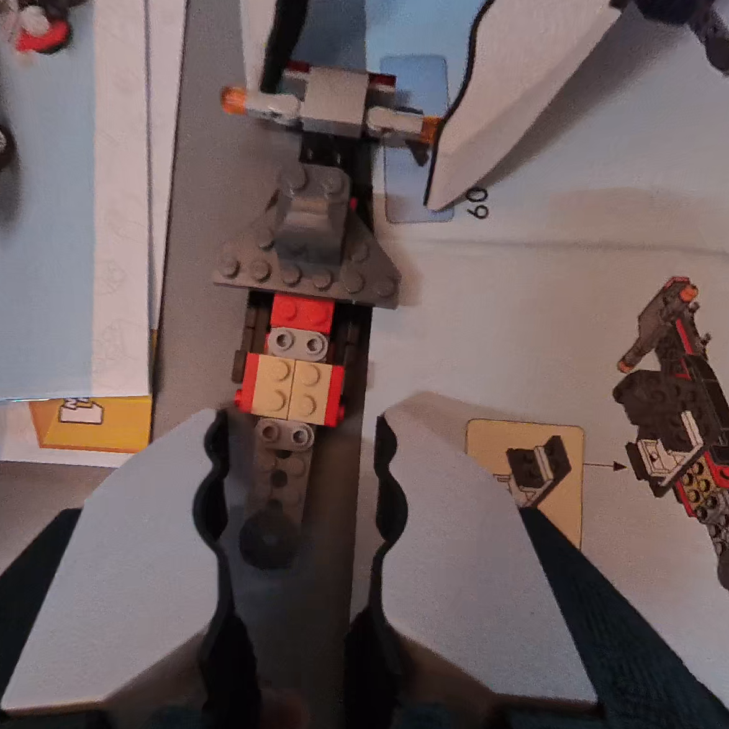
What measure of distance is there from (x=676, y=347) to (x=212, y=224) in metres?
0.143

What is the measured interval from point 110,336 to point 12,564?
81mm

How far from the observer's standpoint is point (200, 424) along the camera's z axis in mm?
114

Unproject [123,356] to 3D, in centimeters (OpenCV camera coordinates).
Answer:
(-6.9, -0.2, 13.7)

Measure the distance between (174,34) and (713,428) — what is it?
201mm

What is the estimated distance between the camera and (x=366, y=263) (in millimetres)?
135

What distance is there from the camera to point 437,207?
0.159m

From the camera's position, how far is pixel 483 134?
0.140 m

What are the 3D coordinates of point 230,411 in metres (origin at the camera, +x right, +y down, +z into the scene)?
(-0.040, 0.014, 0.142)

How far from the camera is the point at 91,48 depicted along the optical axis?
0.162 meters

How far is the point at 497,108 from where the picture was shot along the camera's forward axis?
136mm

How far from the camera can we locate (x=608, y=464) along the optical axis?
152 mm

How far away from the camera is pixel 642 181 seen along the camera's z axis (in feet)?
0.577

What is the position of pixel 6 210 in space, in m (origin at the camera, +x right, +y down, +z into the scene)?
(-0.107, -0.045, 0.146)

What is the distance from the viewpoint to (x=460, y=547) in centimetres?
8.2
